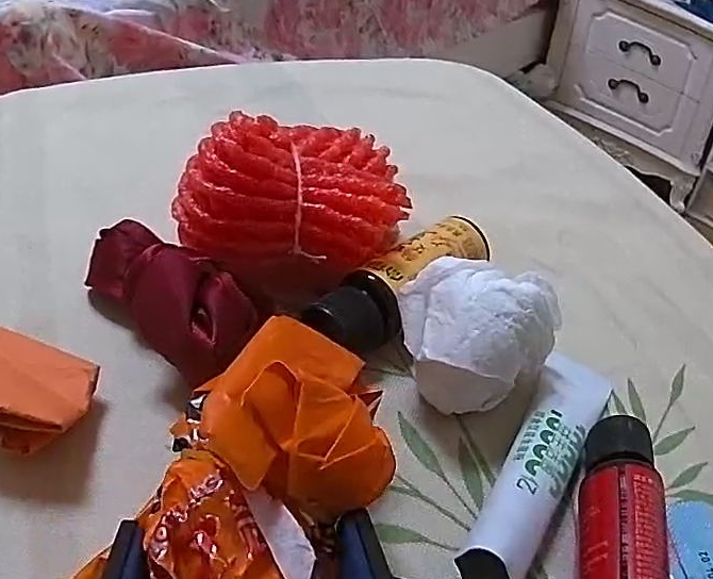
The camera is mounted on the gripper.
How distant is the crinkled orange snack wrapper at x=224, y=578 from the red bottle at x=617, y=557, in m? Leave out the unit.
0.09
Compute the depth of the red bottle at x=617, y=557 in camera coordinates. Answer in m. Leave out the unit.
0.13
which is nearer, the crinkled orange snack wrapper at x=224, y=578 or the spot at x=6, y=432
crinkled orange snack wrapper at x=224, y=578
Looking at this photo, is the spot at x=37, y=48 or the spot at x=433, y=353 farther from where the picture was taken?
spot at x=37, y=48
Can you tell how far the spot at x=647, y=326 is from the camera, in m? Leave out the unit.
0.23
